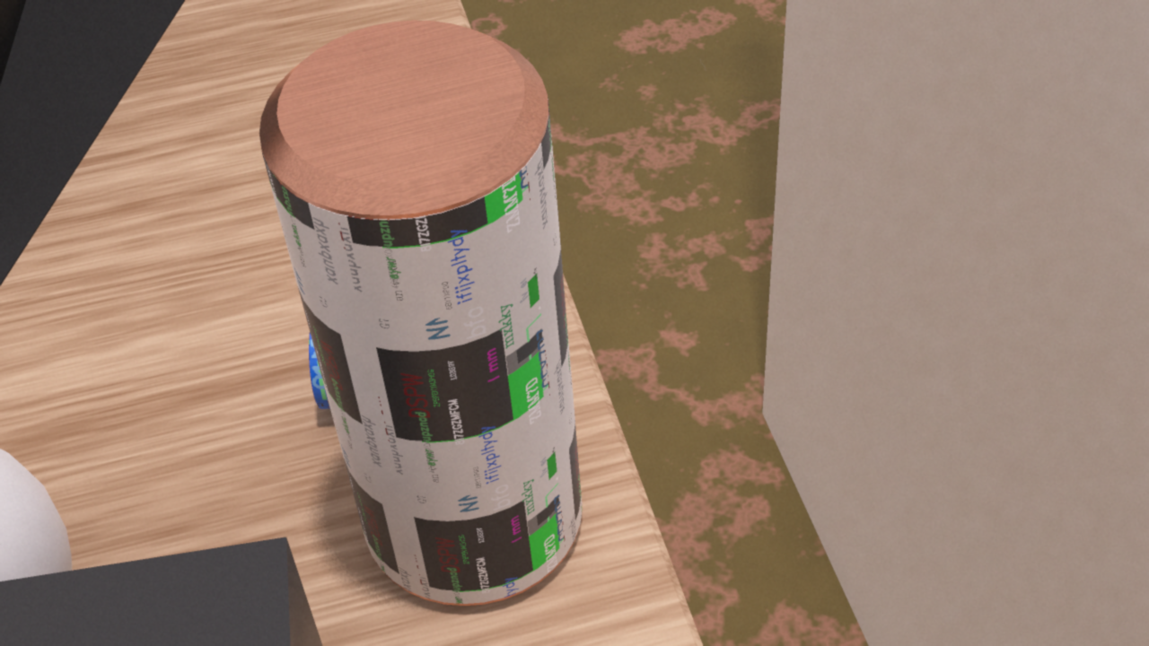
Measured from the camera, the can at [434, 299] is 29 cm away.
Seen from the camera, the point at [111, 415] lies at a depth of 41 cm.
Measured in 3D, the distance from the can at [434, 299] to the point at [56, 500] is 16 cm.
